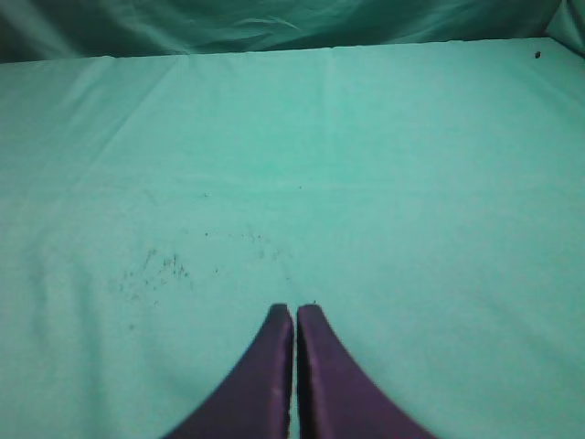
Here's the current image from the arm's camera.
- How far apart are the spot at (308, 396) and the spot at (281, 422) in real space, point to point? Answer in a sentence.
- Taking depth into account, the spot at (308, 396) and the spot at (281, 422) are 0.5 in apart.
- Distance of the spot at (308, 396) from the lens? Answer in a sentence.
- Seen from the camera, the spot at (308, 396) lies at a depth of 3.1 in.
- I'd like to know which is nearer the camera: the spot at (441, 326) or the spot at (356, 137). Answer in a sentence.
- Comparing the spot at (441, 326) with the spot at (356, 137), the nearer to the camera is the spot at (441, 326).
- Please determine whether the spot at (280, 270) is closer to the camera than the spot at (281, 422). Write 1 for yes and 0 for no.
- 0
